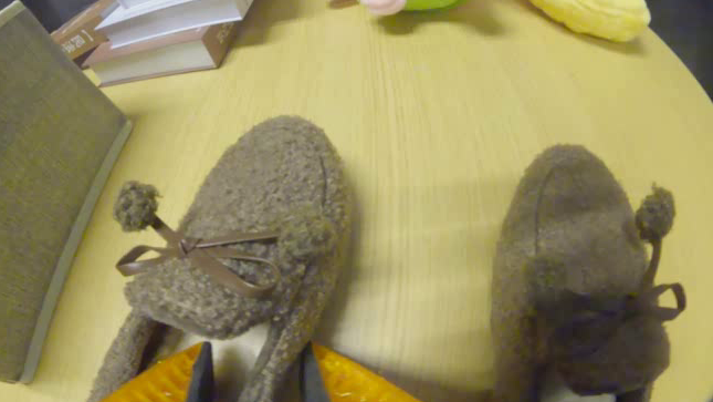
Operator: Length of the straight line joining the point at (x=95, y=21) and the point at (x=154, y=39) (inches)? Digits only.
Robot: 4.3
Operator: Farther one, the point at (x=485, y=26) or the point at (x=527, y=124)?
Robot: point at (x=485, y=26)
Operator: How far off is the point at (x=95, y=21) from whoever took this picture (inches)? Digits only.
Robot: 11.3
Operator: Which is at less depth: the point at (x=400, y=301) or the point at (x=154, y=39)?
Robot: point at (x=400, y=301)
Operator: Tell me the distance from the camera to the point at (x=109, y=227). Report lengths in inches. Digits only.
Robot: 9.0
